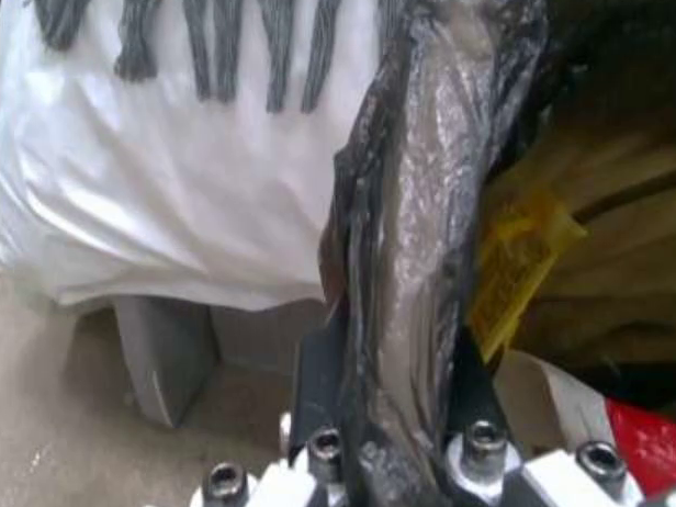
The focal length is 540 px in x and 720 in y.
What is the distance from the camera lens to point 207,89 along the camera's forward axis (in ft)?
1.465

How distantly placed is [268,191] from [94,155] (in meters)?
0.178

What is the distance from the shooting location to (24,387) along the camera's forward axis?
761mm

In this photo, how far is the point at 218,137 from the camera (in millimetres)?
461

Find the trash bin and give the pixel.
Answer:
[417, 226]

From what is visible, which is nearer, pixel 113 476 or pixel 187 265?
pixel 187 265

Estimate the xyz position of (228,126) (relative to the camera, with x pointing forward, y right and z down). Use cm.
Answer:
(45.3, -9.1, -7.9)

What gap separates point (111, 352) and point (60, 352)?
0.258 ft

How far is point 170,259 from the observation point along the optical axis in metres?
0.534

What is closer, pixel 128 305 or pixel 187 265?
pixel 187 265

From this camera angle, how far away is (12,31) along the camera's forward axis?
0.514 meters

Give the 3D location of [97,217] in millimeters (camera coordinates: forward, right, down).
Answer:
(529, -238, -26)

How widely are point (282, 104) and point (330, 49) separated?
2.02 inches

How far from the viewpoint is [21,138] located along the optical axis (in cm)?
52.9

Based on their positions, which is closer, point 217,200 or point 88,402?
point 217,200

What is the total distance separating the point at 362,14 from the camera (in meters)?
0.393

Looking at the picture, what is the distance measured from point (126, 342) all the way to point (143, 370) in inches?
1.32

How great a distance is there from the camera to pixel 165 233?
0.520 metres
